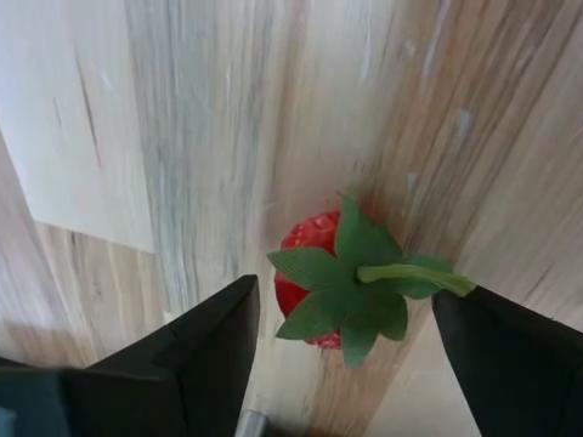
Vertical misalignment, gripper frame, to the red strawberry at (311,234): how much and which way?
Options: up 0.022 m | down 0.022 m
up 0.022 m
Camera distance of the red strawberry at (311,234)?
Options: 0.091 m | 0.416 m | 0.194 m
0.091 m
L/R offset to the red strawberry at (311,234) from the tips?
left 0.009 m
